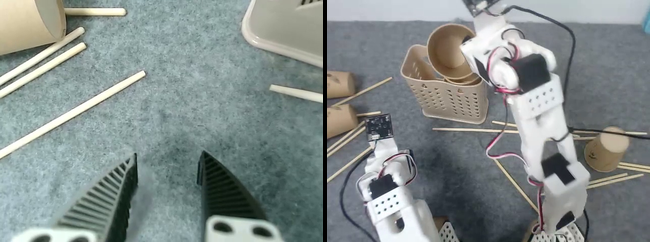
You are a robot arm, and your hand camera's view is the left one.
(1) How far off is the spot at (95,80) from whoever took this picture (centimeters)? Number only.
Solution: 17
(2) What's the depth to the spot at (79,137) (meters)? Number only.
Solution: 0.17
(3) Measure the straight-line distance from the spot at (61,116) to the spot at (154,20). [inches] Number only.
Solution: 4
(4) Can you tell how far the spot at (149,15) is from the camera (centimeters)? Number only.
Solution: 18
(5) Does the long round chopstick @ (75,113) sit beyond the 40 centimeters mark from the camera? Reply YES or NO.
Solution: NO
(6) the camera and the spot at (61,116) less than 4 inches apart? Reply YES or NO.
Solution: NO
